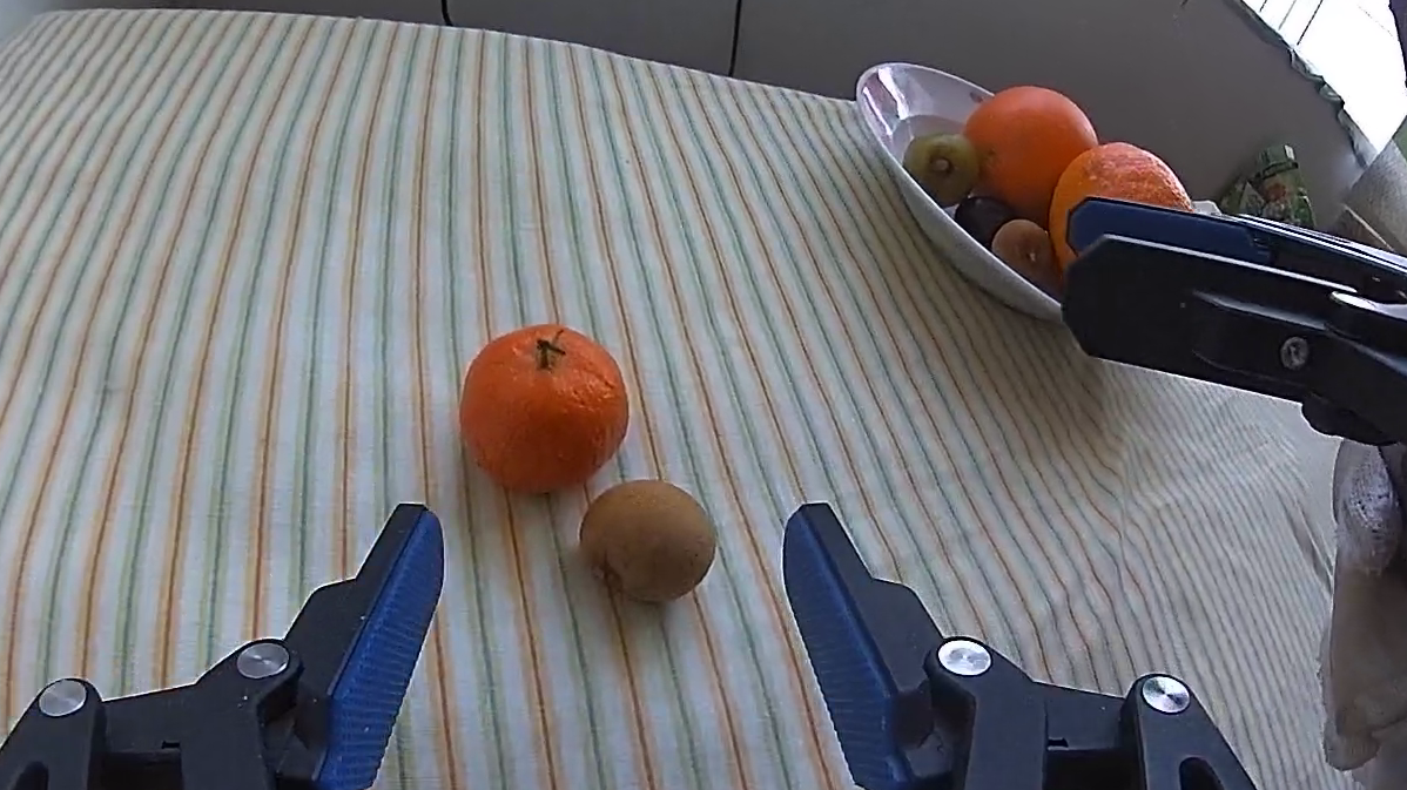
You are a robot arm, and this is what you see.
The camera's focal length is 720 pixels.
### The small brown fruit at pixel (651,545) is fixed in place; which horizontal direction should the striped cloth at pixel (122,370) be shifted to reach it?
right

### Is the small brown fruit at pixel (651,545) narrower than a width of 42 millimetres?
yep

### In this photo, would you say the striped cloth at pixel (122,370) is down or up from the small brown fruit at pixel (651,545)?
up

